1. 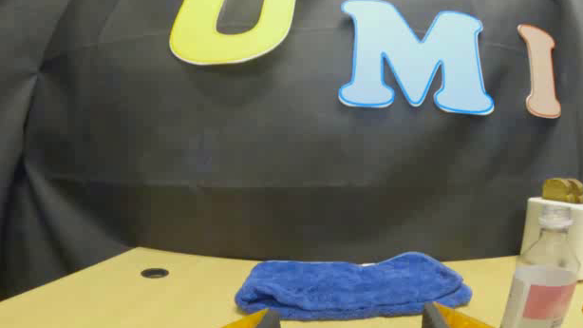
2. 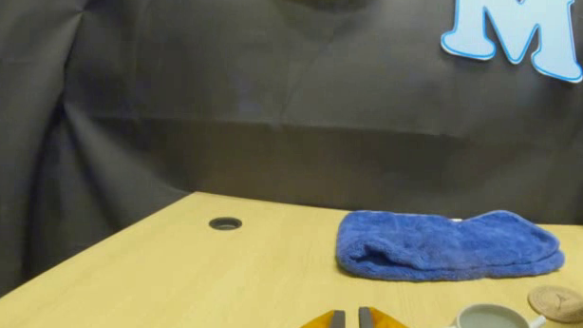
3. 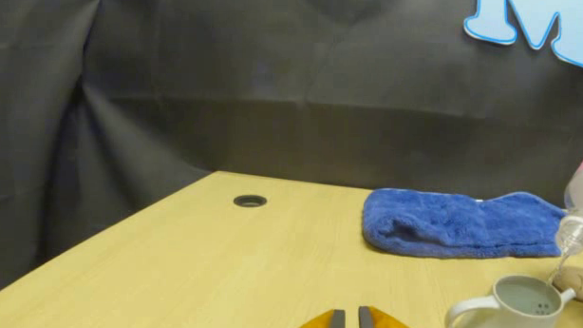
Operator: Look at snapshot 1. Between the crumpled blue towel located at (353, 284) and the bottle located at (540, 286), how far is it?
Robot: ~31.0 centimetres
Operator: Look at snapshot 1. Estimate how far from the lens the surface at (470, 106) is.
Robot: Estimated at 61.8 centimetres.
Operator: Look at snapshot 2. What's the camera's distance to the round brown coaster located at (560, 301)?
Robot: It's about 23.2 centimetres away.
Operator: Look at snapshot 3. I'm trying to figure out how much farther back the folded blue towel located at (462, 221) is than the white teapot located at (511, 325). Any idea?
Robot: The folded blue towel located at (462, 221) is farther by 23.7 centimetres.
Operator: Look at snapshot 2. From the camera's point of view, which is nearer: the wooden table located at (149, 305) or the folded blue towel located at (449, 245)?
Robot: The wooden table, I think.
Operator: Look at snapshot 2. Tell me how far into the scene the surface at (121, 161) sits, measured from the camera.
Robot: Close to 65.2 centimetres.
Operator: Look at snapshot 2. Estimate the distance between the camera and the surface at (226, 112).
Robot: It's about 61.6 centimetres away.
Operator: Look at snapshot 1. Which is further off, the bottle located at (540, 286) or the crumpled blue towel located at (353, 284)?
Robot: The crumpled blue towel is further.
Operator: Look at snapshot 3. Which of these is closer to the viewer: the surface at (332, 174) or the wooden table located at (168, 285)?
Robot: The wooden table located at (168, 285) is in front.
